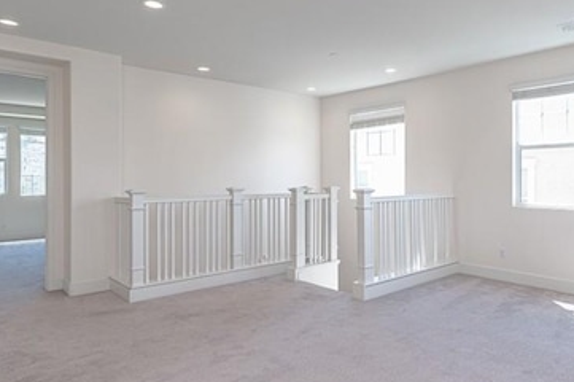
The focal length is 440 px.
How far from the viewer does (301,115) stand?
7264mm

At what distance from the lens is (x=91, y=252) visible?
5.24 metres

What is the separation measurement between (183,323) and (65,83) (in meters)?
3.06

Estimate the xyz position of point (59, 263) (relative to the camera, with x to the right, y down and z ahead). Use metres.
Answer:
(-2.44, 0.79, 5.44)

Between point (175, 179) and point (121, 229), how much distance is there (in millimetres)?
1213

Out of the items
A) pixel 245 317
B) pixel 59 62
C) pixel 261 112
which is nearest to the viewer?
pixel 245 317

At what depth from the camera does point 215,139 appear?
21.3ft

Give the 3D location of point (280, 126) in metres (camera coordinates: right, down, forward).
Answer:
(-0.04, -1.02, 7.04)

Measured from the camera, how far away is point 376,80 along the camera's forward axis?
6.01 meters

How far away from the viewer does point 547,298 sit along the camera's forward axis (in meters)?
4.04

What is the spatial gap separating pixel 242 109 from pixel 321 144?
1.50 metres

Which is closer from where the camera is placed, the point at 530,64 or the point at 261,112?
the point at 530,64

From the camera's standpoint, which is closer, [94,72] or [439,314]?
[439,314]

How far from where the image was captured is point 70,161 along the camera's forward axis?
5.13 metres

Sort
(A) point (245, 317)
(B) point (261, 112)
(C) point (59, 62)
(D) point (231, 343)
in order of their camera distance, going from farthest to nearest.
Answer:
(B) point (261, 112)
(C) point (59, 62)
(A) point (245, 317)
(D) point (231, 343)

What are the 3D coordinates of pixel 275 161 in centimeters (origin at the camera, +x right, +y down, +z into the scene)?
(-11, -47, 702)

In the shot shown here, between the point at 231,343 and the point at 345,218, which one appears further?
the point at 345,218

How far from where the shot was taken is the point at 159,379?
2.88 metres

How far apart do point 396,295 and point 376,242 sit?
1.92 ft

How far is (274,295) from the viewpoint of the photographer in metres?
4.74

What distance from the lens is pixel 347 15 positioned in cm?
366

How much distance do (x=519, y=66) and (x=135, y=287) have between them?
473 cm

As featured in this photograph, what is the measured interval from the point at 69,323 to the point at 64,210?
1.56m
